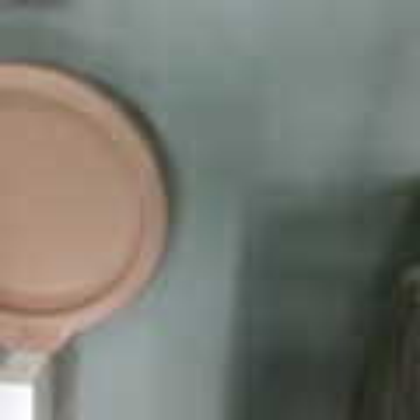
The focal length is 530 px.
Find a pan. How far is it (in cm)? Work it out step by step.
Position in the image: (64, 211)
Edge pixels: (83, 327), (84, 85)
Size in the image = sqrt((84 - 83)^2 + (327 - 85)^2) = 242 px
Real size: about 12.0 cm
Distance = focal length * real size / size in the image = 530 * 12.0 / 242 = 26.3 cm
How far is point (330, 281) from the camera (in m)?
0.284
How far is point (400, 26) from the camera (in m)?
0.242
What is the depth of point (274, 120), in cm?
25.5
